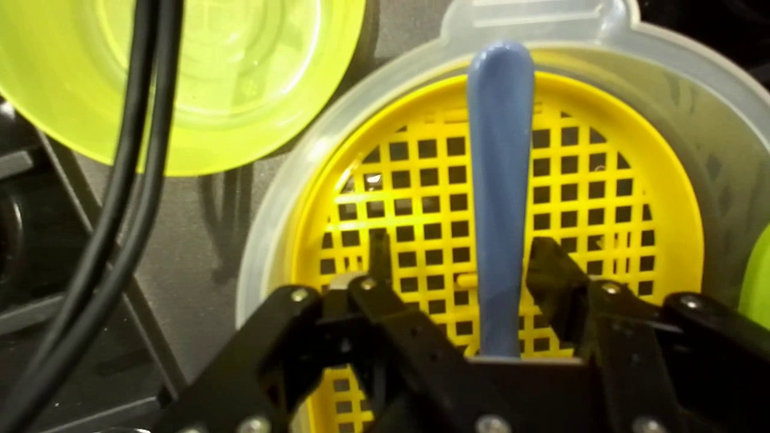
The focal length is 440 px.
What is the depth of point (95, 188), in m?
0.188
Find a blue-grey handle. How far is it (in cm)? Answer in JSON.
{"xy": [500, 181], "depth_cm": 12.9}
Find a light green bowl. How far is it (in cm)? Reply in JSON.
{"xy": [300, 115], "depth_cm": 15.1}
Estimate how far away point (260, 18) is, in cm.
17.5
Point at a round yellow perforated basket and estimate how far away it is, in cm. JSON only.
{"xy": [676, 181], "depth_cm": 16.2}
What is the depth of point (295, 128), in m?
0.145
